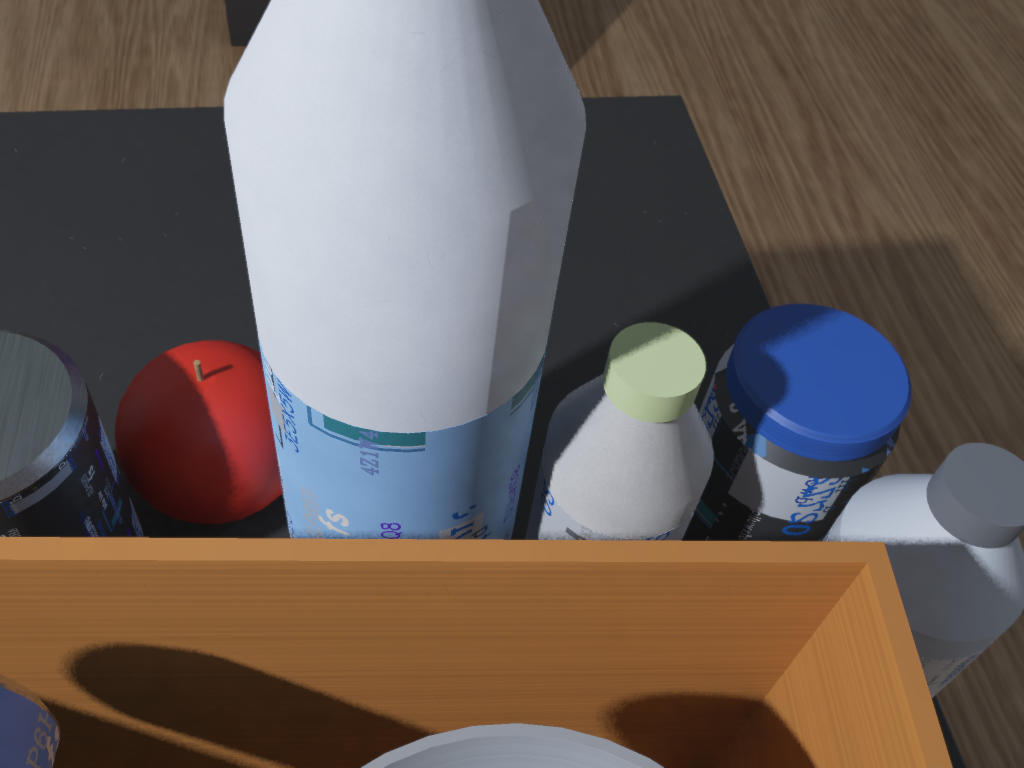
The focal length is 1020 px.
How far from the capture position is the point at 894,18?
1973 mm

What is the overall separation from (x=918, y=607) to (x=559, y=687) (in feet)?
0.382

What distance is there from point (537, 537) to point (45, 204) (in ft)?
1.116

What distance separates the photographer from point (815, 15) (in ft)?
6.409

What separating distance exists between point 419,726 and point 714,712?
3.79 inches

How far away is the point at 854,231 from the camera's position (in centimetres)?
157.8

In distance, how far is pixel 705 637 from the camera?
0.938 feet

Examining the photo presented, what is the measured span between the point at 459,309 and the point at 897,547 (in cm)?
17.0

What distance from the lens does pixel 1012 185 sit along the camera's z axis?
5.528 feet

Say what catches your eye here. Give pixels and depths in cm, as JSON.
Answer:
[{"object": "jar", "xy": [797, 424], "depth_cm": 35.6}]

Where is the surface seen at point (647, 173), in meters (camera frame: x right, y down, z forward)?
(0.080, -0.125, 0.604)

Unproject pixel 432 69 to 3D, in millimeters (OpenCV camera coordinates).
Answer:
(-16, -65, 211)

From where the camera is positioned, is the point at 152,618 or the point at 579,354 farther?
the point at 579,354

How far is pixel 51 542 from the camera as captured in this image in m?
0.238

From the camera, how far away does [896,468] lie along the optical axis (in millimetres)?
1303

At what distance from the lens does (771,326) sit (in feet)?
1.260

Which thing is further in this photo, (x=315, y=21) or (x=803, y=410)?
(x=803, y=410)

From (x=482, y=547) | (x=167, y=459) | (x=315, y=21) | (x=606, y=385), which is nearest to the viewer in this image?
(x=315, y=21)
